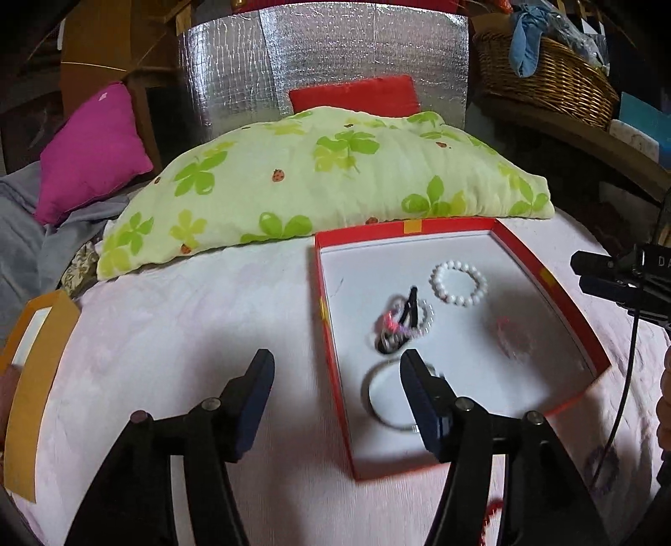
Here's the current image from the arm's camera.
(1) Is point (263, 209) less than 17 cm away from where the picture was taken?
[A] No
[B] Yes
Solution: A
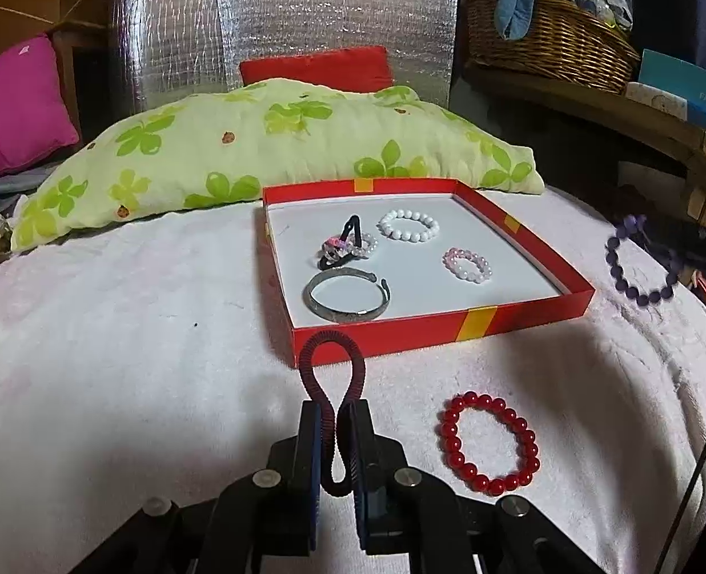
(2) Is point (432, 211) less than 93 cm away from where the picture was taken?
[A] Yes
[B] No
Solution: A
